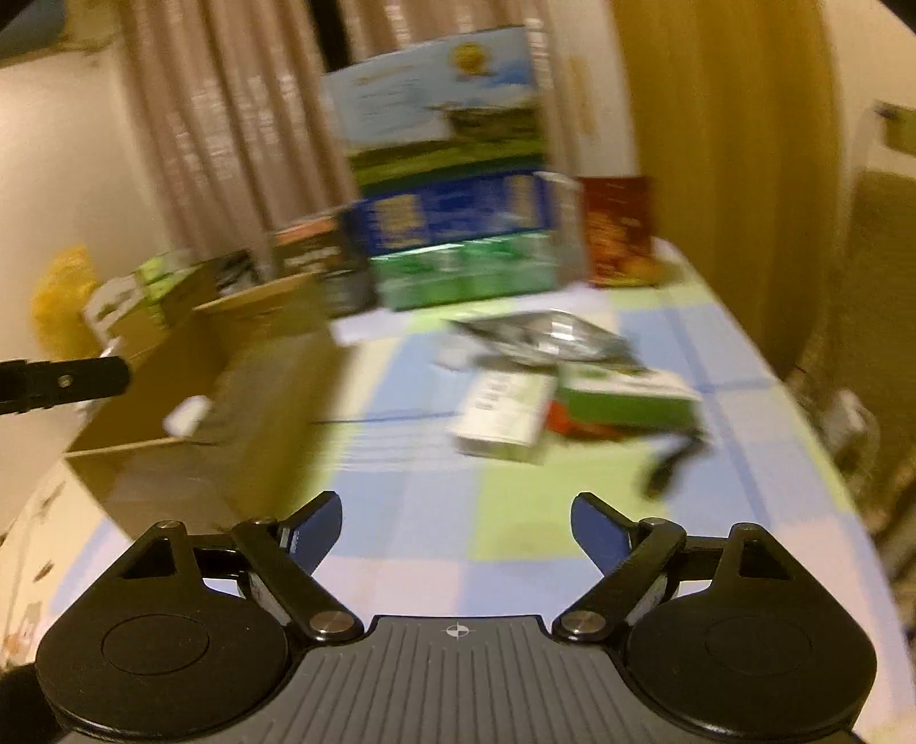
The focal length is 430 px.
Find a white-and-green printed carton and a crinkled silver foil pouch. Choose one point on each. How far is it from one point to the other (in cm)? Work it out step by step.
White-and-green printed carton: pixel (504, 418), depth ≈ 37.7 cm
Crinkled silver foil pouch: pixel (543, 337), depth ≈ 41.1 cm
Difference in the image plane ≈ 8.7 cm
Depth difference = 41.1 − 37.7 = 3.4 cm
Straight-line distance = √(difference in the image plane² + depth difference²) = √(8.7² + 3.4²) = 9.3 cm
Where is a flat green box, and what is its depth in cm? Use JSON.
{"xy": [624, 395], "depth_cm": 33.1}
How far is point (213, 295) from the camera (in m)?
1.35
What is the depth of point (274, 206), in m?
1.53
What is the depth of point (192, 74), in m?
1.14
